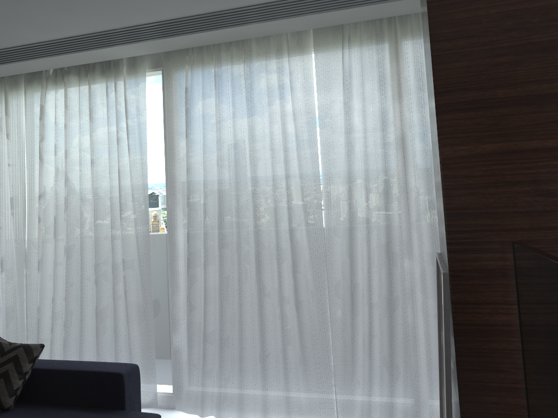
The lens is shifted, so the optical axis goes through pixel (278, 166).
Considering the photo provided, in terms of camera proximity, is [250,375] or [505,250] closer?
[505,250]

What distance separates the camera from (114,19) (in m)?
2.83

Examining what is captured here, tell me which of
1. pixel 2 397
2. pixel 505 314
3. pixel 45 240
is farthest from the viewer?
pixel 45 240

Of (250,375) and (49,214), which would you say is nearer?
(250,375)

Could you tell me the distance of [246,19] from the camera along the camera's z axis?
2.92m

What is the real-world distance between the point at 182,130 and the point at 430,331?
2112 mm

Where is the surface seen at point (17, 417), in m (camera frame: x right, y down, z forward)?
(-1.44, 1.38, 2.65)

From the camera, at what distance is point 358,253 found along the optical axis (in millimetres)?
3037

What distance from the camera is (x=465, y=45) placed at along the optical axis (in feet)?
4.37

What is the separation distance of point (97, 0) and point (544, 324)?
8.23 ft

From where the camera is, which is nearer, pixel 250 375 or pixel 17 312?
pixel 250 375

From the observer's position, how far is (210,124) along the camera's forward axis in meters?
3.40

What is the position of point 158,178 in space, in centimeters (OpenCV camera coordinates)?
(-91, 10, 363)

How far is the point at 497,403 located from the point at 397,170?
6.16 ft

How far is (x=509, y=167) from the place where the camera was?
1.28 meters

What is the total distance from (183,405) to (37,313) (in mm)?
1406

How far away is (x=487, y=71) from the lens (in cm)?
131

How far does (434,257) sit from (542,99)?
5.80 feet

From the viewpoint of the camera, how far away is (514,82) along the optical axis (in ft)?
4.24

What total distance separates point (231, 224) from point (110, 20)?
150 centimetres

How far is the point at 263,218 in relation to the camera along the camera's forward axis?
3.22 metres

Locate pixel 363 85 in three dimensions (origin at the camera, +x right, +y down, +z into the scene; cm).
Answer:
(54, -52, 308)

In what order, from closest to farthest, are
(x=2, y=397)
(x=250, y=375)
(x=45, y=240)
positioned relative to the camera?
(x=2, y=397), (x=250, y=375), (x=45, y=240)
